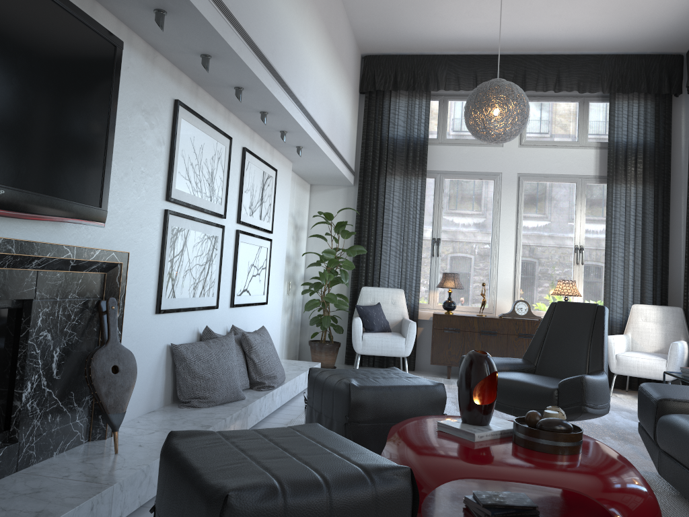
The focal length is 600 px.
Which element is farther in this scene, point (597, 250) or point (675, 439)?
point (597, 250)

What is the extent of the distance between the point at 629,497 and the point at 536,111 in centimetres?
496

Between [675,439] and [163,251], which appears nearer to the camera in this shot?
[675,439]

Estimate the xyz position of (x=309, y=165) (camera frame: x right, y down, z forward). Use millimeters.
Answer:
(-316, -626, 5443)

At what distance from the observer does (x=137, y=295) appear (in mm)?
2771

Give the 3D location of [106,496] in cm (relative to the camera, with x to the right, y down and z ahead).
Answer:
(-75, 83, 188)

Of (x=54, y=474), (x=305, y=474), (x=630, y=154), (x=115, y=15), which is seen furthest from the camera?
(x=630, y=154)

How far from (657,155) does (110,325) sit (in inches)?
212

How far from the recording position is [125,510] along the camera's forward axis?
6.57 feet

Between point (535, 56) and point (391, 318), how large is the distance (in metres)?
3.03

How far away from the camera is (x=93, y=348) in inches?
93.9

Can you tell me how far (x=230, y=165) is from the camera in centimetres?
385

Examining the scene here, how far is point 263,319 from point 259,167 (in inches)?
47.9

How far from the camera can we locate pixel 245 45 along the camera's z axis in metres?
2.91

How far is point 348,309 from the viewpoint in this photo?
20.4 feet

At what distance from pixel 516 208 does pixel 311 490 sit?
202 inches

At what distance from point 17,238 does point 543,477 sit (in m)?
1.87

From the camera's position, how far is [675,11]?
5.04 meters

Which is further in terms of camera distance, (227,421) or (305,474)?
(227,421)

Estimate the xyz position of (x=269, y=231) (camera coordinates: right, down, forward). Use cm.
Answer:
(-59, -3, 469)

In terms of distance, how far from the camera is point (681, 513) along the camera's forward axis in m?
2.41

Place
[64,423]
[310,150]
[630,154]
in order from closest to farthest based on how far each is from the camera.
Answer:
[64,423]
[310,150]
[630,154]

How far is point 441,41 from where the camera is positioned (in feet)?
19.5
